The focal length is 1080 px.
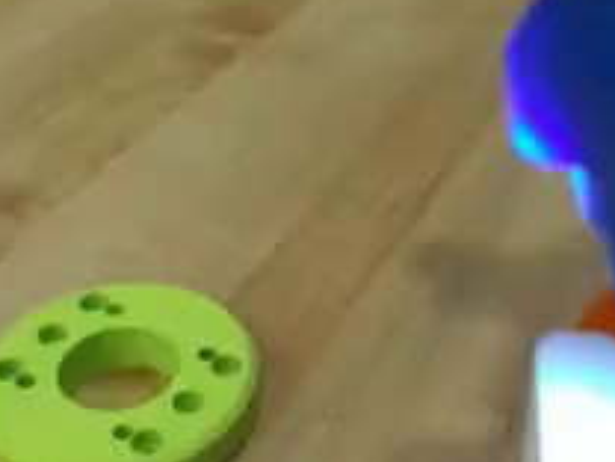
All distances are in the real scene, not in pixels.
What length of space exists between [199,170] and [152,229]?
4.6 centimetres

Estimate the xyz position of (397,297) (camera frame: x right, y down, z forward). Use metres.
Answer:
(0.036, 0.026, 0.422)

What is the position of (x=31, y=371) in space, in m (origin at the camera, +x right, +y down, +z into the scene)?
(-0.088, 0.045, 0.369)

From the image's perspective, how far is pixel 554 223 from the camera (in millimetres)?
458

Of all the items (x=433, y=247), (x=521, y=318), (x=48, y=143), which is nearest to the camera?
(x=521, y=318)

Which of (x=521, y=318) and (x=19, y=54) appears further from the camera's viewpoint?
(x=19, y=54)

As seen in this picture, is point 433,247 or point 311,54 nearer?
point 433,247

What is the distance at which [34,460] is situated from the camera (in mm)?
341

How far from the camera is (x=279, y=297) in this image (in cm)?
42.4

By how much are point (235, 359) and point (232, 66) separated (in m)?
0.231

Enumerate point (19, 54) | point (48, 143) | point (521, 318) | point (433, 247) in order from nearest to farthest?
1. point (521, 318)
2. point (433, 247)
3. point (48, 143)
4. point (19, 54)

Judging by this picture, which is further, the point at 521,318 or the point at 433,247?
the point at 433,247

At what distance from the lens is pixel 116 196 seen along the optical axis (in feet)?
1.563

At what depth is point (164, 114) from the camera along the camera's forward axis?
52.7 centimetres

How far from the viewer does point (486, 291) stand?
1.392ft

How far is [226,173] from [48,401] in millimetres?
160

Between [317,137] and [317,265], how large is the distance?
0.301 feet

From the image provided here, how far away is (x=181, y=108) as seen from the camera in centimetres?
53.2

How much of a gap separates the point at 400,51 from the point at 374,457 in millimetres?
275

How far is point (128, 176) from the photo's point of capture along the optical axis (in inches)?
19.21

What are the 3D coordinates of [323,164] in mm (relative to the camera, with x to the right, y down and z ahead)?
(8, -30, 493)

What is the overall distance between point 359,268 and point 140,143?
13.0 centimetres

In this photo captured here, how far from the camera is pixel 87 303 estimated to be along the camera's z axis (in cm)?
39.5
